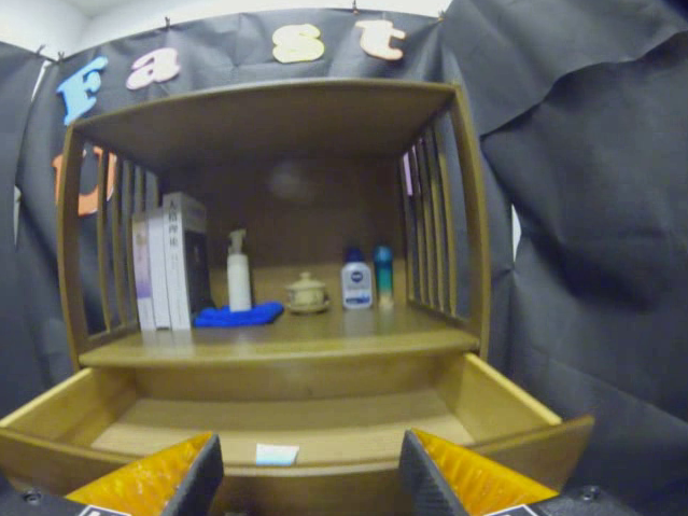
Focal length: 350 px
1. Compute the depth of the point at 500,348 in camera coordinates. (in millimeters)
1028 mm
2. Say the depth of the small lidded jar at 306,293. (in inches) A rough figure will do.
25 in
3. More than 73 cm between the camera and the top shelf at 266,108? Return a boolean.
false
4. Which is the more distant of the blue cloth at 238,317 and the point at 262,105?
the blue cloth at 238,317
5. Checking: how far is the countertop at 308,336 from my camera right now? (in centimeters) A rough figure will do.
46 cm
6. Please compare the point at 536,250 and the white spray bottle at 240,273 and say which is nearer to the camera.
the white spray bottle at 240,273
